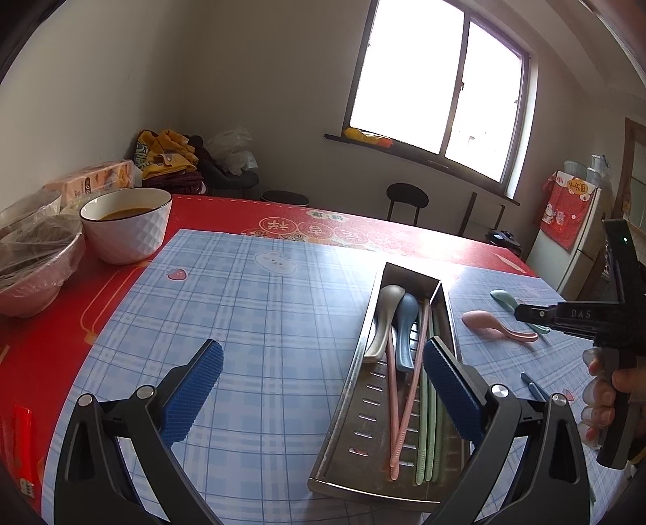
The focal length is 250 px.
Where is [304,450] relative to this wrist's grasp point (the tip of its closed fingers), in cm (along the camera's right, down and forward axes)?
(-1.1, 8.8, 0.5)

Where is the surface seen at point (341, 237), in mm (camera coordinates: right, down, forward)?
(39, -60, 471)

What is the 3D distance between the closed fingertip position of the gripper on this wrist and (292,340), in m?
0.104

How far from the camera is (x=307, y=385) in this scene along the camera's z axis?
18.5 centimetres

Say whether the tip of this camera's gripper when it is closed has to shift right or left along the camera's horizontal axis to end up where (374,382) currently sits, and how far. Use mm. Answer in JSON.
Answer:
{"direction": "right", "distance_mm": 47}

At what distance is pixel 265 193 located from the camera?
44.91 inches

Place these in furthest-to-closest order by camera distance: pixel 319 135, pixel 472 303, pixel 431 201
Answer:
1. pixel 431 201
2. pixel 319 135
3. pixel 472 303

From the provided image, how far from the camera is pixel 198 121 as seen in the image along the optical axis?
0.983 meters

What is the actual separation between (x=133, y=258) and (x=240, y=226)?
0.205m

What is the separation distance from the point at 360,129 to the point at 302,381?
4.494ft

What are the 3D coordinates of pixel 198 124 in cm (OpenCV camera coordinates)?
(-62.1, -72.6, 99.1)

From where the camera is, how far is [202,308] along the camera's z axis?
234 millimetres

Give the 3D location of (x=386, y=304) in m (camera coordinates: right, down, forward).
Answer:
(0.074, 0.040, 0.272)

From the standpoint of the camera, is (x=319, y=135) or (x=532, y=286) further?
(x=319, y=135)

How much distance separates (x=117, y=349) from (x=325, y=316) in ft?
0.707

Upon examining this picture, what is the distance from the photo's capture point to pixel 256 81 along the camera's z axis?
939 millimetres

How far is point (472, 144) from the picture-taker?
53.34 inches

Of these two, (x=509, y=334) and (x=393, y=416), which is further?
(x=509, y=334)

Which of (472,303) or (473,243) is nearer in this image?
(472,303)

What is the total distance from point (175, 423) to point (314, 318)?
7.97 inches

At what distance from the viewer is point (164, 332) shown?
192 mm

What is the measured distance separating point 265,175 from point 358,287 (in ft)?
3.449

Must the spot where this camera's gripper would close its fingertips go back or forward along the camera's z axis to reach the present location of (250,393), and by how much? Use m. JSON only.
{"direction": "forward", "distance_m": 0.036}

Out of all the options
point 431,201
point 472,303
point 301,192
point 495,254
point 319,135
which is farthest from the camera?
point 431,201

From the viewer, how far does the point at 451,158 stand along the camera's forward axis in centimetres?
139.5

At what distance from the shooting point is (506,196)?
1398 mm

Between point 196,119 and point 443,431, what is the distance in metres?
1.411
